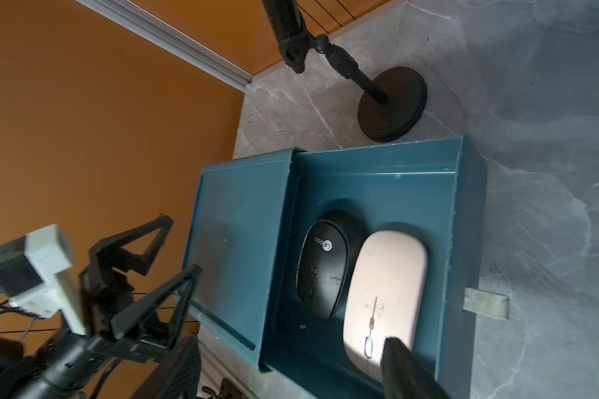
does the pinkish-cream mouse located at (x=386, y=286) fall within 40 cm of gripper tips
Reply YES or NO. YES
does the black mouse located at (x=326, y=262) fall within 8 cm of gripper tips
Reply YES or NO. NO
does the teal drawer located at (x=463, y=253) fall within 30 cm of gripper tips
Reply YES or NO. YES
